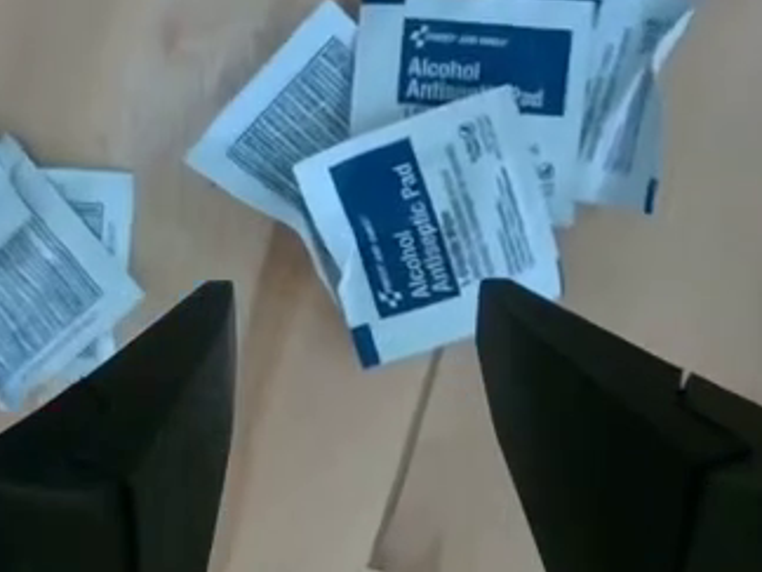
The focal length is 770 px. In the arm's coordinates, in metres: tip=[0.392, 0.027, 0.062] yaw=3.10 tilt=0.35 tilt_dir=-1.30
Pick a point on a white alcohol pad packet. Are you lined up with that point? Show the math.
White alcohol pad packet: pixel (424, 194)
Spot straight below the gripper: (379, 270)
Offset right in the picture ~ 0.009 m
Offset up in the picture ~ 0.016 m
Picture right, in the arm's axes = (cos(yaw), sin(yaw)) = (cos(3.10), sin(3.10)) = (-0.999, 0.042)
Picture up, in the arm's axes = (-sin(yaw), cos(yaw)) = (-0.042, -0.999)
Move = offset right * picture right + offset up * picture up = 0.009 * (-0.999, 0.042) + 0.016 * (-0.042, -0.999) = (-0.010, -0.016) m
Target = tip + move = (0.392, 0.027) + (-0.010, -0.016) = (0.382, 0.011) m
Distance to move = sqrt((-0.010)**2 + (-0.016)**2) = 0.019 m
Lined up (within 0.02 m)? 0.019 < 0.02, so yes
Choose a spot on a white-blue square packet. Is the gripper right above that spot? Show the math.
White-blue square packet: pixel (643, 8)
Spot straight below the gripper: (379, 270)
Offset right in the picture ~ 0.057 m
Offset up in the picture ~ 0.057 m
Picture right, in the arm's axes = (cos(yaw), sin(yaw)) = (cos(3.10), sin(3.10)) = (-0.999, 0.042)
Picture up, in the arm's axes = (-sin(yaw), cos(yaw)) = (-0.042, -0.999)
Move = offset right * picture right + offset up * picture up = 0.057 * (-0.999, 0.042) + 0.057 * (-0.042, -0.999) = (-0.059, -0.055) m
Target = tip + move = (0.392, 0.027) + (-0.059, -0.055) = (0.333, -0.028) m
Distance to move = sqrt((-0.059)**2 + (-0.055)**2) = 0.081 m
Lined up (within 0.02 m)? 0.081 >= 0.02, so no
